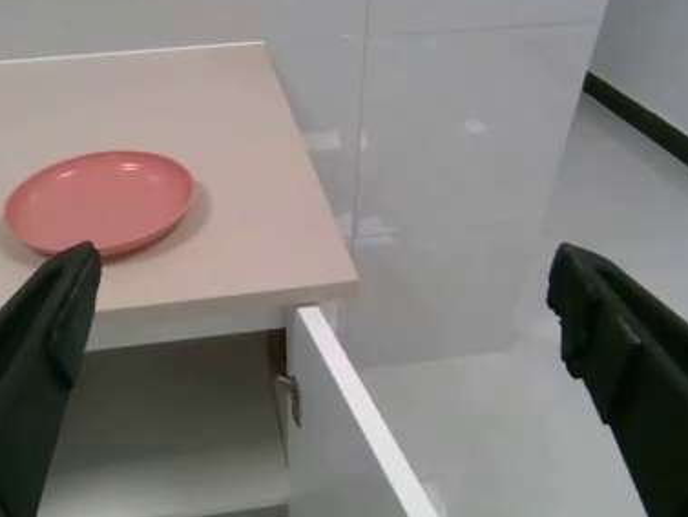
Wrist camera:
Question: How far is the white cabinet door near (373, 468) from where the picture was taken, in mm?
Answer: around 382 mm

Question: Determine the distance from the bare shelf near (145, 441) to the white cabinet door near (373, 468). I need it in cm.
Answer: around 45.6 cm

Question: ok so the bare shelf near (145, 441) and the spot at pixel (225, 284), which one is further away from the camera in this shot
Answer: the bare shelf near (145, 441)

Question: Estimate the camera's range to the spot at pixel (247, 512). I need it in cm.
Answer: around 93.0 cm

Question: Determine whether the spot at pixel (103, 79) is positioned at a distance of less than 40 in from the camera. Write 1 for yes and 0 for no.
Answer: 1

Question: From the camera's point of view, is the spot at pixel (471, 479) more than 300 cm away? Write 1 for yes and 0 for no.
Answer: 0

